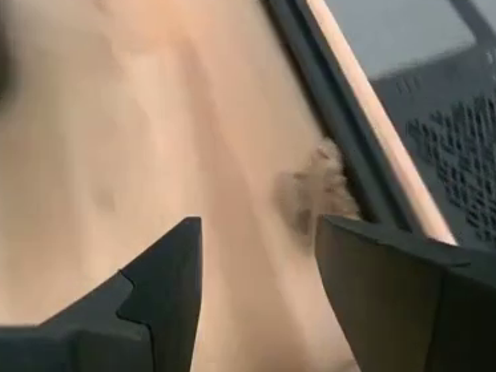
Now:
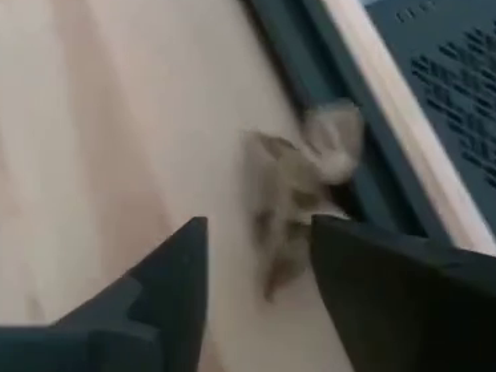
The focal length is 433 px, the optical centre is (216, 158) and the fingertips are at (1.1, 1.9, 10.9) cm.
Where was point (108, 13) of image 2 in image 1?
[211, 67]
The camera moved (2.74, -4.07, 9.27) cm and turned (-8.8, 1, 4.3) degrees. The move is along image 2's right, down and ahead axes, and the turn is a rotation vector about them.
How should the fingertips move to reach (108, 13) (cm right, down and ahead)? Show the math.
Match in image 1: (211, 67)
Lens distortion: small
With the camera's turn undone = (211, 67) rotated by (8.8, -1, -4.3) degrees = (193, -4)
Parallax in x = 193 - 108 = 85 px
Pixels from centre = 193 - 216 = -23 px
Depth = (focal length * move right - pixels from centre * move ahead) / parallax = (433 * 2.74 - (-23) * 9.27) / 85 = (1186.42 - (-213.21)) / 85 = 1399.63 / 85 = 16.5 cm
Right of the camera = (x - centre x) * depth / focal length = (108 - 216) * 16.5 / 433 = -4.1 cm
Down from the camera = (y - centre y) * depth / focal length = (13 - 158) * 16.5 / 433 = -5.5 cm
Offset = (right, down, depth) - fingertips = (-4.1, -5.5, 16.5) - (1.1, 1.9, 10.9) = (-5.2, -7.4, 5.6) cm
Is that point where the fingertips would close? no
